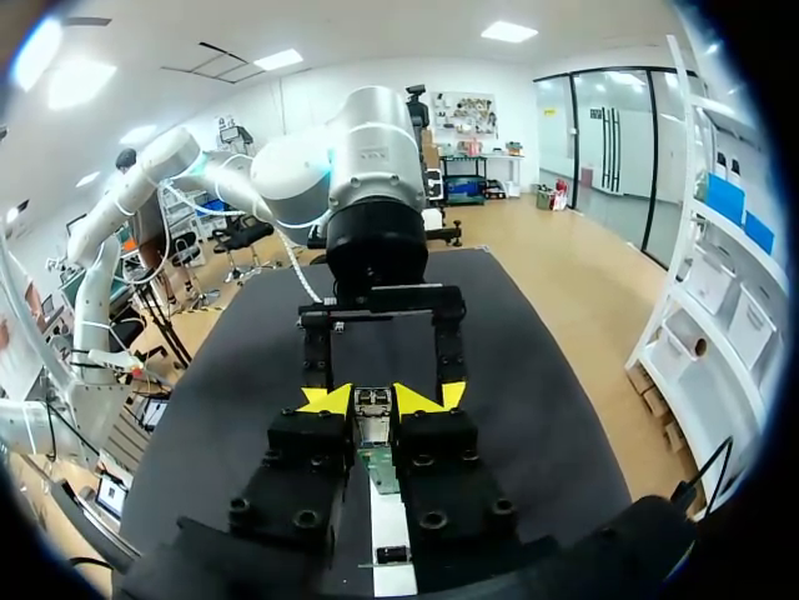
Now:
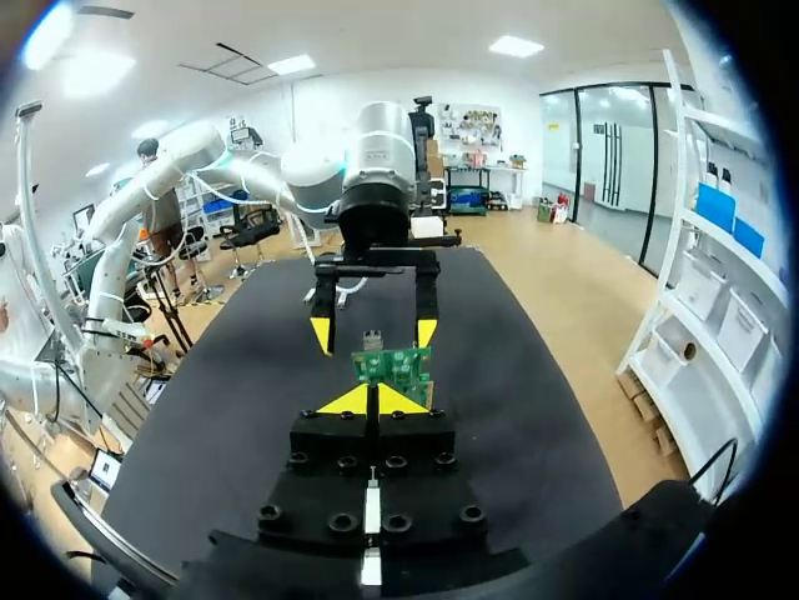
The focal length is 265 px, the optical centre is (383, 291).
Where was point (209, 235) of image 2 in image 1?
[203, 238]
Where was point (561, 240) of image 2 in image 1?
[561, 228]
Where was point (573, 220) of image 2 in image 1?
[573, 207]
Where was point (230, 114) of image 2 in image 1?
[218, 114]
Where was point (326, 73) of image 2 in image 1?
[315, 66]
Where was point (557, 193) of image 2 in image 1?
[555, 179]
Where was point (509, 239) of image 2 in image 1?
[510, 229]
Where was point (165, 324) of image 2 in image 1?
[160, 336]
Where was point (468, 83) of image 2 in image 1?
[461, 70]
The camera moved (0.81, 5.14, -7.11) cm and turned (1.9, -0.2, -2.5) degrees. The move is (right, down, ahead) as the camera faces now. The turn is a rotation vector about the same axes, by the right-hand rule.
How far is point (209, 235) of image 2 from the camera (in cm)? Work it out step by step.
Same point in image 1: (203, 238)
Lens distortion: too large to triangulate
Depth ≈ 412.2 cm
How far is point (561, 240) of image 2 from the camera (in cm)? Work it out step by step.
Same point in image 1: (561, 228)
Lens distortion: too large to triangulate
Depth ≈ 265.8 cm
